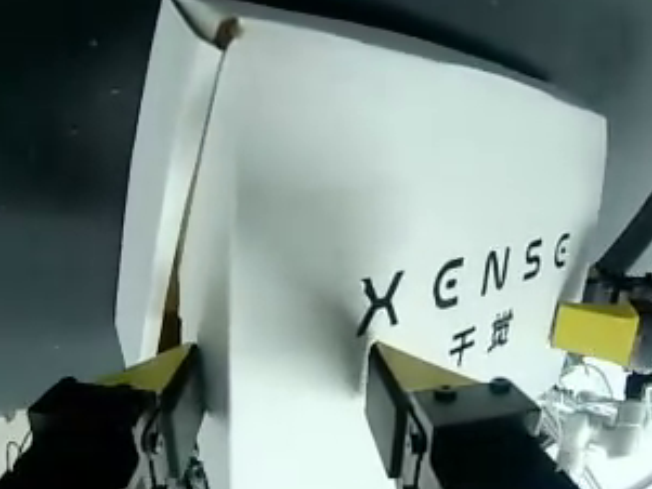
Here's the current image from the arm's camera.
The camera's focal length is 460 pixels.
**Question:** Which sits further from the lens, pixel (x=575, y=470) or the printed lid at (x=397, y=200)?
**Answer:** pixel (x=575, y=470)

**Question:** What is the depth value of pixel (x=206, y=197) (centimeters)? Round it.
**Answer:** approximately 10 centimeters

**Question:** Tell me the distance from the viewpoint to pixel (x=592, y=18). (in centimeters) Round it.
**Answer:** approximately 19 centimeters

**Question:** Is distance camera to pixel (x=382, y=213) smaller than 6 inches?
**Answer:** yes

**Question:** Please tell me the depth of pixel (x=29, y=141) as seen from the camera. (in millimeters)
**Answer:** approximately 107 millimeters

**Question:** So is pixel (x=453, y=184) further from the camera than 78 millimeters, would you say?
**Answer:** yes

